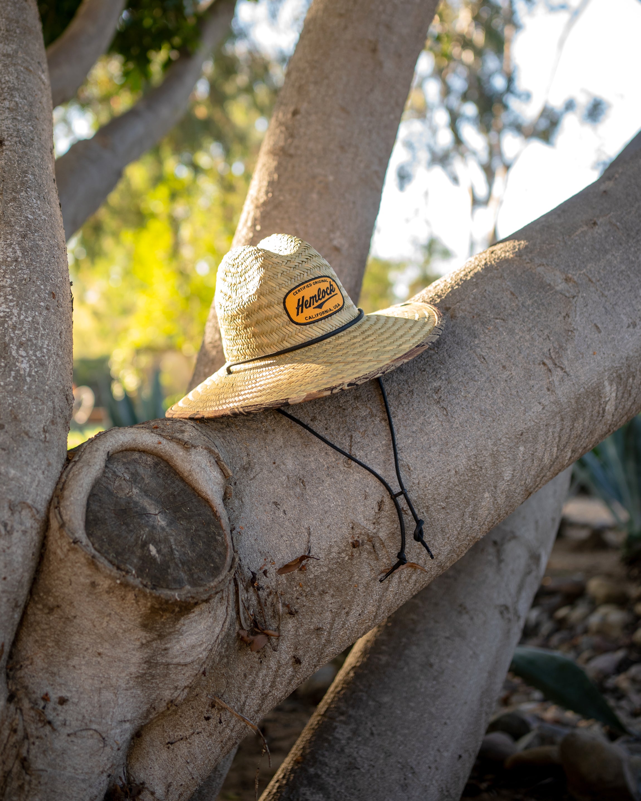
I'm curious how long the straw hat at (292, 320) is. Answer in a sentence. From one end to the other, the straw hat at (292, 320) is roughly 40 cm.
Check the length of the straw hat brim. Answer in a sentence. End to end, the straw hat brim spans about 39 cm.
